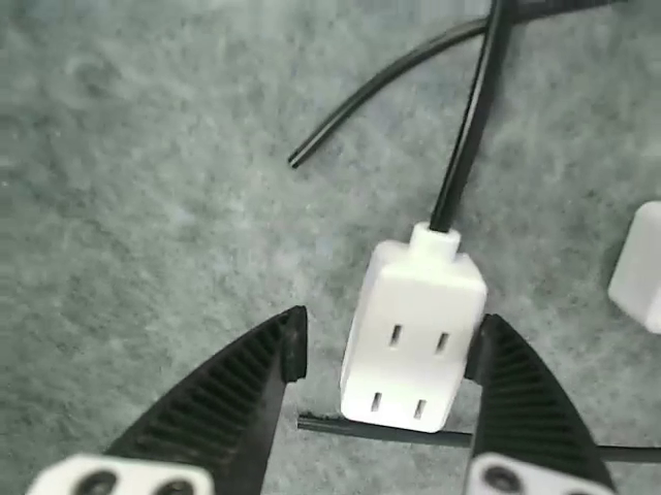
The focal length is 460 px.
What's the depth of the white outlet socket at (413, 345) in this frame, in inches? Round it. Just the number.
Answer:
5
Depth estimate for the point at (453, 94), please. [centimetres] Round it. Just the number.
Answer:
11
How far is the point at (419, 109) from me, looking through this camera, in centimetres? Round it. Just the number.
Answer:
11
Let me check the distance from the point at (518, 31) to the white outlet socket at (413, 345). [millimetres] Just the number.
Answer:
77
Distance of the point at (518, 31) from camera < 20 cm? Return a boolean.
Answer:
True
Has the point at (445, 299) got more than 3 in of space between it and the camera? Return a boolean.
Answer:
True
